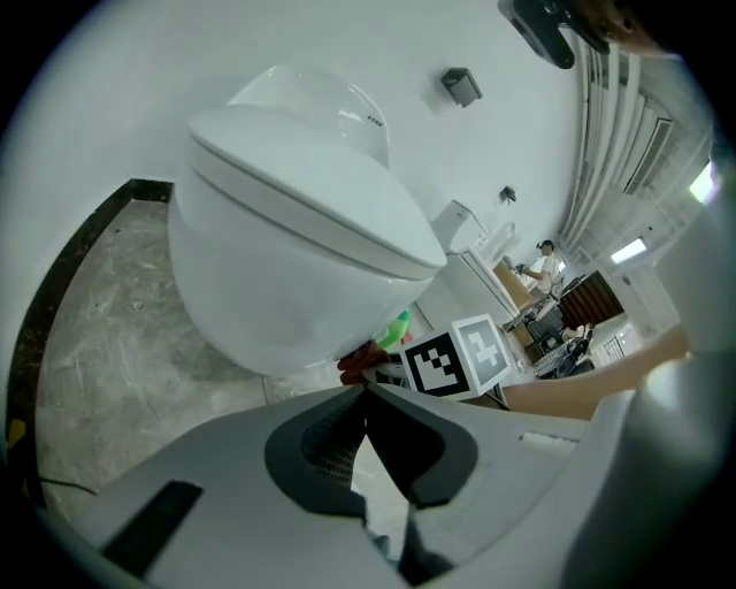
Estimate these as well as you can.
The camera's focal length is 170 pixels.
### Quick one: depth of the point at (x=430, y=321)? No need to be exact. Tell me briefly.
About 1014 millimeters from the camera.

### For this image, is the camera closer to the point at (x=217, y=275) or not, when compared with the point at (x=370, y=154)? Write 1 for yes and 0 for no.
1

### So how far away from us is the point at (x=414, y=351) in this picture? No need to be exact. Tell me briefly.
157 millimeters.

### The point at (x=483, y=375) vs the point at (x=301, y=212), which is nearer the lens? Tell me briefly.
The point at (x=301, y=212), it seems.

